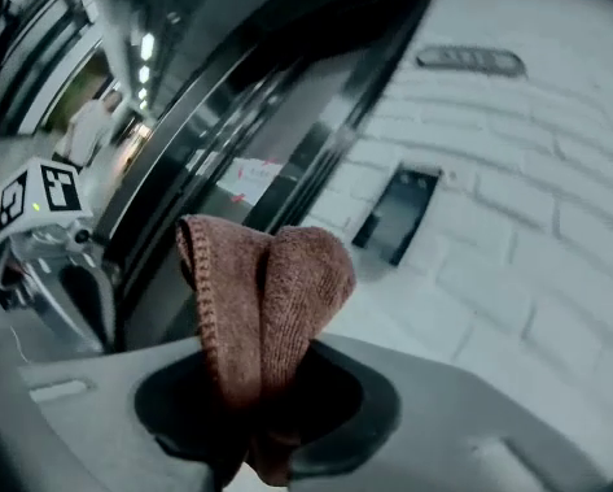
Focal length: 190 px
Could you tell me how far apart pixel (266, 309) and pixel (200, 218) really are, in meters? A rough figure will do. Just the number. 0.05
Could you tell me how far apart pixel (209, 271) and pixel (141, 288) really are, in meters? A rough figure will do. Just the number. 1.80
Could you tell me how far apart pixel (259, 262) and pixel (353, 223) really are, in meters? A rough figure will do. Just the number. 0.25
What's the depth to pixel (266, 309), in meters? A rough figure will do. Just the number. 0.07
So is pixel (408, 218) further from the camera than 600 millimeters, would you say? No
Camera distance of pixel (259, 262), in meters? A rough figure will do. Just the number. 0.08
